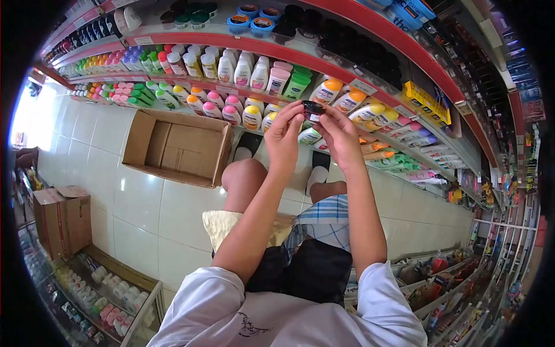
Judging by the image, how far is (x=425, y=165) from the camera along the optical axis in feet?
2.631

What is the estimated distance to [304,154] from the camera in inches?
40.29

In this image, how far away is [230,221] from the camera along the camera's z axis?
0.373 metres

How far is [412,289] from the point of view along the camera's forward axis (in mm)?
711

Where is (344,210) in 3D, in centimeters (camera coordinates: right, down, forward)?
(16.4, 9.3, 43.1)

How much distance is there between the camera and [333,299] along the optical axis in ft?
1.217

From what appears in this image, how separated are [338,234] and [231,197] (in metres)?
0.280

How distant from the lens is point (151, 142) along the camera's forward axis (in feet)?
2.509

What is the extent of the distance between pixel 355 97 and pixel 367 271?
464 millimetres

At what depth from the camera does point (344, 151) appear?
31.7 centimetres

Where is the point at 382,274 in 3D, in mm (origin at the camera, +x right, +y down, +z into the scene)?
(202, 199, 271)

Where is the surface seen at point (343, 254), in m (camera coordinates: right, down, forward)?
(0.165, 0.213, 0.417)

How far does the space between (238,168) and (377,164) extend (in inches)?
33.10

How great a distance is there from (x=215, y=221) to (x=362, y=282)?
0.361 meters

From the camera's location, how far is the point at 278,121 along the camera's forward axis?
323 millimetres

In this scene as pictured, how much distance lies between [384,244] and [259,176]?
1.085 ft

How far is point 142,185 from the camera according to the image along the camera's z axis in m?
1.866
